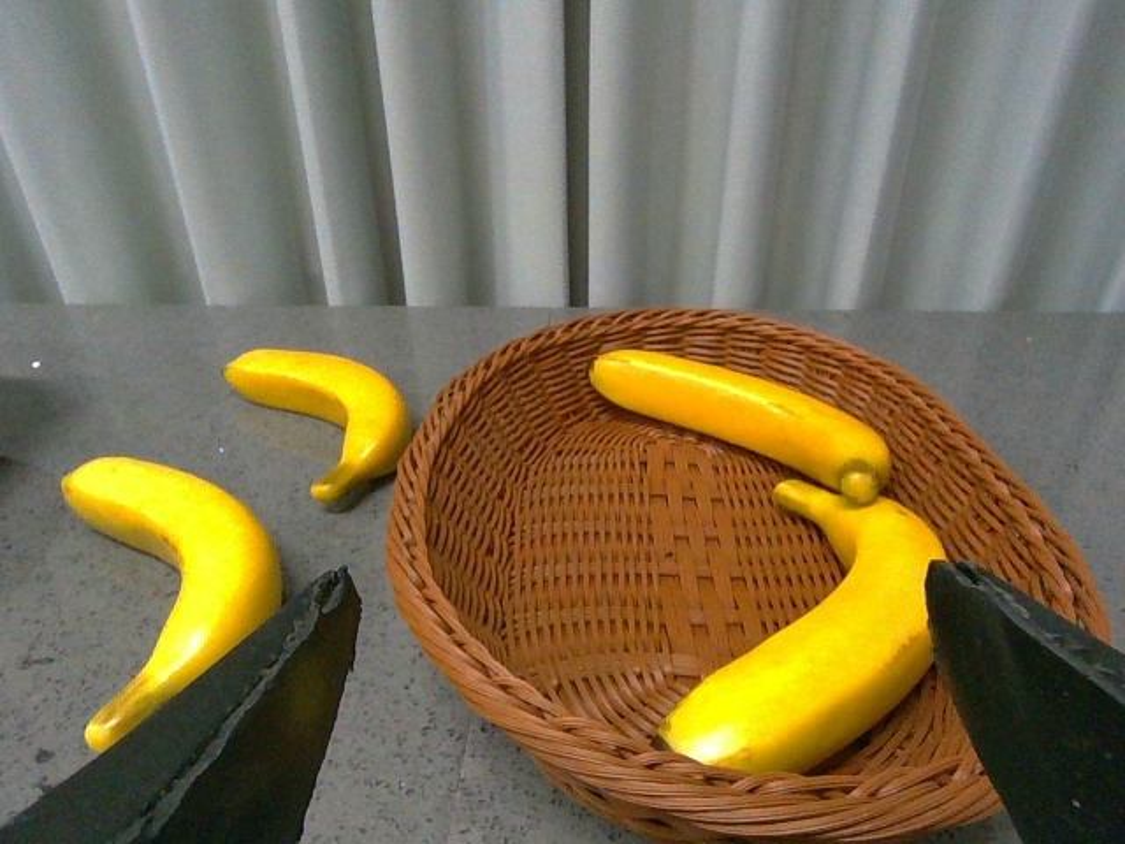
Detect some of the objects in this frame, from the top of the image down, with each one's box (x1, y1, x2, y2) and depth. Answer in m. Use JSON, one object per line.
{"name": "brown wicker basket", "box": [387, 309, 1109, 842], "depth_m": 0.327}
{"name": "yellow banana", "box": [223, 348, 411, 503], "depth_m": 0.429}
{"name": "yellow banana", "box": [589, 350, 891, 503], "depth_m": 0.364}
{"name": "yellow banana", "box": [62, 457, 281, 753], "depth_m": 0.293}
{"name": "yellow banana", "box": [659, 480, 944, 772], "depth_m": 0.218}

